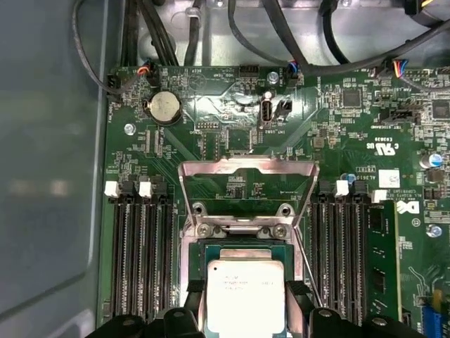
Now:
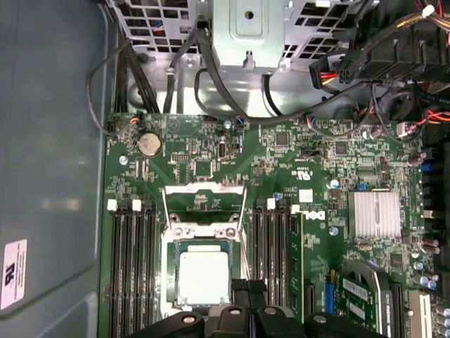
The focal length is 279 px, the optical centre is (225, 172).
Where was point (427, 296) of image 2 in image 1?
out of view
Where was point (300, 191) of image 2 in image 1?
[380, 171]
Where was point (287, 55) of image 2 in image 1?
out of view
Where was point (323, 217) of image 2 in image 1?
[416, 211]
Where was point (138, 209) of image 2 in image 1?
[148, 195]
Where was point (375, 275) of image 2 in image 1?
out of view
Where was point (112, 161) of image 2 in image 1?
[115, 131]
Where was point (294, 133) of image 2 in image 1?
[369, 89]
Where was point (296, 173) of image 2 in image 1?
[374, 146]
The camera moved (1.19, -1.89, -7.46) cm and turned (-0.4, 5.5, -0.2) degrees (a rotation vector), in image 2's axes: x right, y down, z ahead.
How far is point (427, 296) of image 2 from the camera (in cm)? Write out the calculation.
Match in image 1: out of view, so can't triangulate
Depth by eye ≈ 25.1 cm
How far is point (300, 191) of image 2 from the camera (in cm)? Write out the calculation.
Match in image 1: (380, 171)
Lens distortion: small
With the camera's turn undone = (380, 171) rotated by (0.4, -5.5, 0.2) degrees = (347, 170)
Disparity in x = 347 − 300 = 47 px
Pixels from centre = 347 − 225 = 122 px
Depth = (focal length × move right − pixels from centre × move ahead) ÷ disparity = (279 × 1.19 − 122 × (-7.46)) ÷ 47 = (332.01 − (-910.12)) ÷ 47 = 1242.13 ÷ 47 = 26.4 cm
